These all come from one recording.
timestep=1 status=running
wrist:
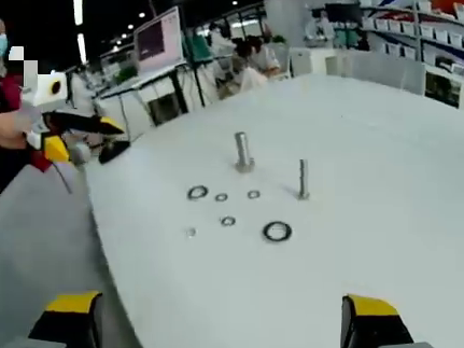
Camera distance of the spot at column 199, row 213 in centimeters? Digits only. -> 31.9
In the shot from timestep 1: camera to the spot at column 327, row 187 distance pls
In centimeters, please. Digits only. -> 31.1
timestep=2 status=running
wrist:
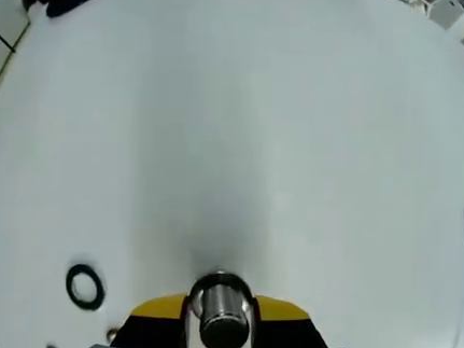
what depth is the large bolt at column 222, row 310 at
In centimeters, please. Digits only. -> 7.4
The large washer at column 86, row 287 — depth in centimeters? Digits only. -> 12.2
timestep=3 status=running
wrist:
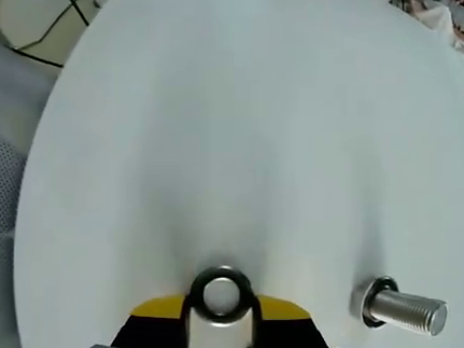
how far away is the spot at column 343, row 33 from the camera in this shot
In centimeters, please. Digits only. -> 19.4
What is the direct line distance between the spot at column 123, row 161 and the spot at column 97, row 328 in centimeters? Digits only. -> 11.0
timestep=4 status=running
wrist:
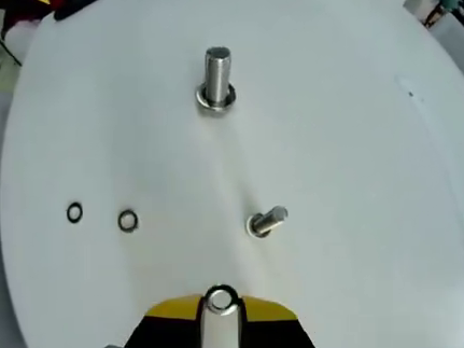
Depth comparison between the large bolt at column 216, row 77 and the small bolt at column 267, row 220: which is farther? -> large bolt
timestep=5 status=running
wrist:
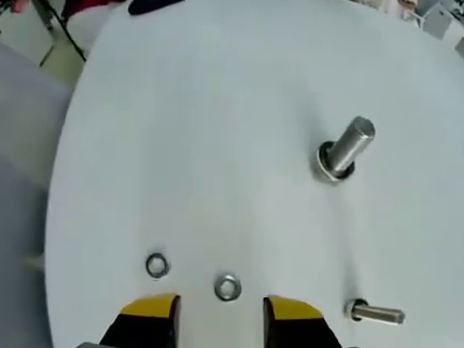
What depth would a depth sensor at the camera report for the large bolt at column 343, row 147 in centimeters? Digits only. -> 14.8
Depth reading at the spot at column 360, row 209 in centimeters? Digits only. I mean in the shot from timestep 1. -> 26.1
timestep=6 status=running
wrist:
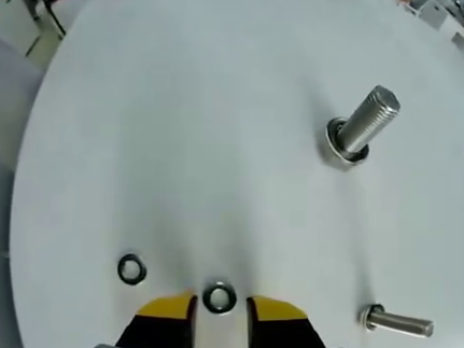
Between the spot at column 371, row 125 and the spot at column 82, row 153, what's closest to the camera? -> spot at column 371, row 125
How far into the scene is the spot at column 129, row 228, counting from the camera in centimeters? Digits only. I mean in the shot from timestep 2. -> 13.6
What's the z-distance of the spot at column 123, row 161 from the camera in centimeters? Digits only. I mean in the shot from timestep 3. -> 13.4
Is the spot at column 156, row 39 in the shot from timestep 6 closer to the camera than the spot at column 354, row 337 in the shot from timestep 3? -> No.
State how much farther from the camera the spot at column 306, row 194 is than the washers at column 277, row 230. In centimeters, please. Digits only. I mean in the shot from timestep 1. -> 4.2
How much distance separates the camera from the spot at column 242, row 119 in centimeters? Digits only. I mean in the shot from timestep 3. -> 14.8
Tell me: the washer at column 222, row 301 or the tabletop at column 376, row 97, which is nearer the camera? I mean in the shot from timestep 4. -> washer
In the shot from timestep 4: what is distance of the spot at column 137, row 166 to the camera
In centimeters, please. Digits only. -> 18.3
